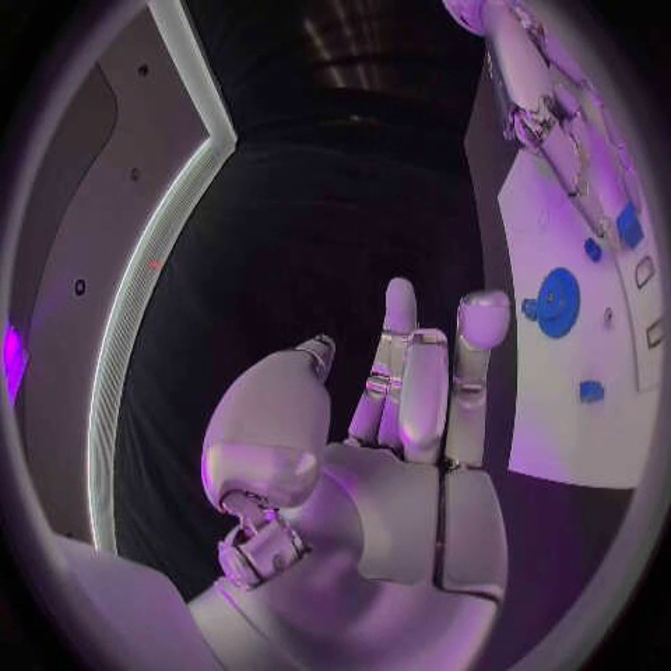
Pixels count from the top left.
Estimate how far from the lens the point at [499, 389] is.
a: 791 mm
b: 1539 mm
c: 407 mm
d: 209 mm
d
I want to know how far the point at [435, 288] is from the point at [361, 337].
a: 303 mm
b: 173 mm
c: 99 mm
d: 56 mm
a
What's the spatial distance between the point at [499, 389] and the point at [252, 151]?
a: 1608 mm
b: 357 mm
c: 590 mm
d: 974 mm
a
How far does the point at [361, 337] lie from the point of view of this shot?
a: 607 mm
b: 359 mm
a
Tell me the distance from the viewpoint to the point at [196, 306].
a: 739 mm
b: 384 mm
a
